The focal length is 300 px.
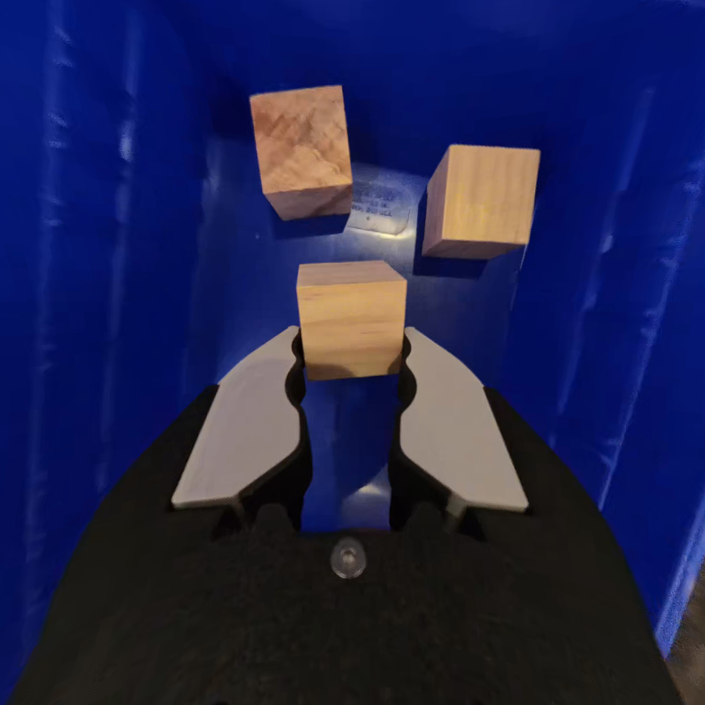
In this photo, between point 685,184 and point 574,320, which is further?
point 574,320

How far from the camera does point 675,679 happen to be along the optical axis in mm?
1070

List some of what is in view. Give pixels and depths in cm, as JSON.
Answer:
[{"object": "pale cube", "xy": [482, 198], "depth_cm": 12.8}, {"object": "darker-grained cube", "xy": [303, 152], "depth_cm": 12.5}, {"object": "blue bin", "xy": [95, 305], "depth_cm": 11.3}]

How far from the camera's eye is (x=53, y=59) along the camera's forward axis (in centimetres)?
8.7

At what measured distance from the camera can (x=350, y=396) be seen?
0.590ft

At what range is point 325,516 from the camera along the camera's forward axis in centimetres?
19.0

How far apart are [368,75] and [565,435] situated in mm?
176

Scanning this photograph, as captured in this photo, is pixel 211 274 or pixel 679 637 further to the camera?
pixel 679 637

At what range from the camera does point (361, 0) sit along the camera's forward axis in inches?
3.96

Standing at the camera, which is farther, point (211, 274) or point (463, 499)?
point (211, 274)

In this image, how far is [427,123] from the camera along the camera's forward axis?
14.8 cm

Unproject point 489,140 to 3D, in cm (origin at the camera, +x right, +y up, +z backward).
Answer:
(7.0, 10.9, -15.2)

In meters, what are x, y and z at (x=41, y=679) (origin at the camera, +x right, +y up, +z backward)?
(-0.042, -0.044, -0.040)

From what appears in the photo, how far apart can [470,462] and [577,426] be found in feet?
0.272

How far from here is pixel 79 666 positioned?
0.039m

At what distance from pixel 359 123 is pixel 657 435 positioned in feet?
0.599

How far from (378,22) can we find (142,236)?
0.406ft

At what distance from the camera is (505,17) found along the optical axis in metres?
0.098
